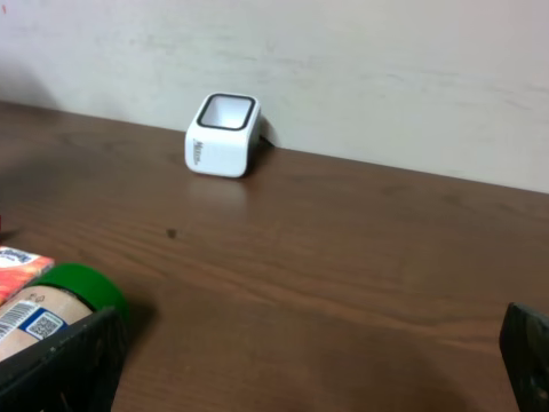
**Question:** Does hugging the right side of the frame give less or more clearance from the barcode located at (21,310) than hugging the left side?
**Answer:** more

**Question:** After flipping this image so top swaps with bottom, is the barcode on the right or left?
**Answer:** left

